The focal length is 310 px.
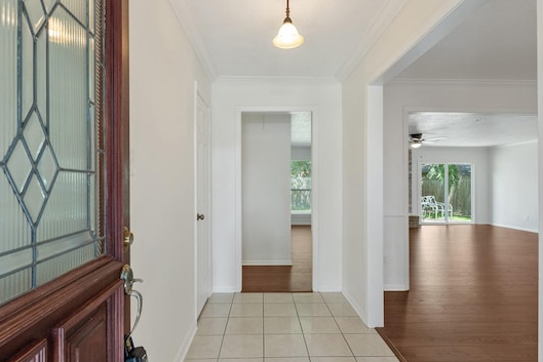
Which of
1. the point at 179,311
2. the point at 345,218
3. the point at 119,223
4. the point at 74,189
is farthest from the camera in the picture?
the point at 345,218

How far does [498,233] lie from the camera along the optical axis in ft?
26.4

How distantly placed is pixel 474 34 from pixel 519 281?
315 cm

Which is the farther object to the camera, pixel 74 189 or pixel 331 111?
pixel 331 111

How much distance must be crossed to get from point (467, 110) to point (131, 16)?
3797mm

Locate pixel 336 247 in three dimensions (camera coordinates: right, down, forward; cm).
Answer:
(76, 79, 357)

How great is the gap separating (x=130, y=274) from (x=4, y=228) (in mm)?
514

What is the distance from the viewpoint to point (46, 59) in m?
0.74

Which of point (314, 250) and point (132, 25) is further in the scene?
point (314, 250)

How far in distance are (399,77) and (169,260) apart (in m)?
3.21

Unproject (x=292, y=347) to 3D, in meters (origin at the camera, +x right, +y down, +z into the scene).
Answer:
(0.16, 1.26, 2.28)

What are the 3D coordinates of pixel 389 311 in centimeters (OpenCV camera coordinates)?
(117, 129, 297)

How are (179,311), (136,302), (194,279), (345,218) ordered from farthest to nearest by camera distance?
(345,218)
(194,279)
(179,311)
(136,302)

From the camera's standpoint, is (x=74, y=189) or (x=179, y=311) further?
(x=179, y=311)

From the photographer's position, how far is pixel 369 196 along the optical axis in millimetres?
2703

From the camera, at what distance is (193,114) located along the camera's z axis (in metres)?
2.69

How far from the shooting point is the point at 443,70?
3389 mm

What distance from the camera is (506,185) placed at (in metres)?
9.37

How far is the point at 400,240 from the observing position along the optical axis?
3.64 m

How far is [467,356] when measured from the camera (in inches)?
84.8

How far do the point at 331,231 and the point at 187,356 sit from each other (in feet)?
6.64

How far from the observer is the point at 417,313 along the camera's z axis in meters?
2.92

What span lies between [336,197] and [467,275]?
232 cm
